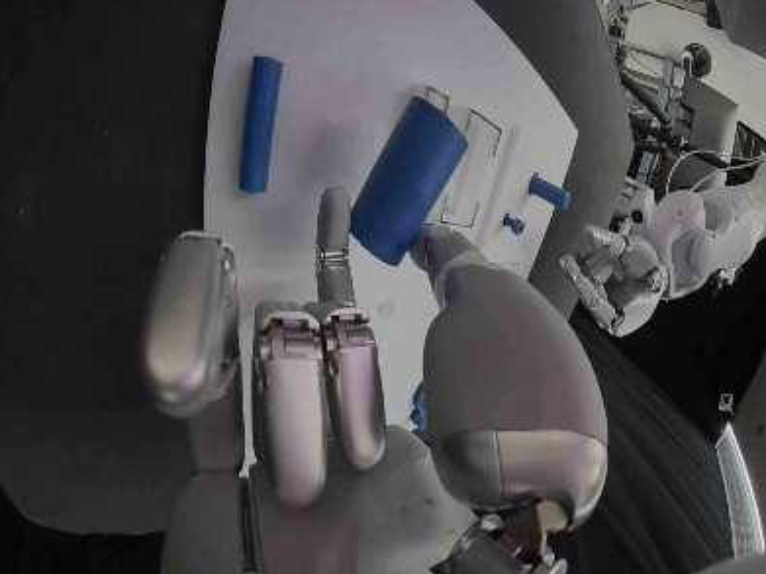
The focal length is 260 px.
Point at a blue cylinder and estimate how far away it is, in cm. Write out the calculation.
Location: (267, 71)
Edge pixels: (250, 190), (268, 58)
Apparent span = √((268 - 250)² + (190 - 58)²) = 133 px
Physical span ≈ 4.9 cm
Distance = focal length · physical span / apparent span = 260 · 4.9 / 133 = 9.6 cm
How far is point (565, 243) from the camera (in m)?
0.402
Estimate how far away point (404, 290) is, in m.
0.216
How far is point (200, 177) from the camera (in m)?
0.111
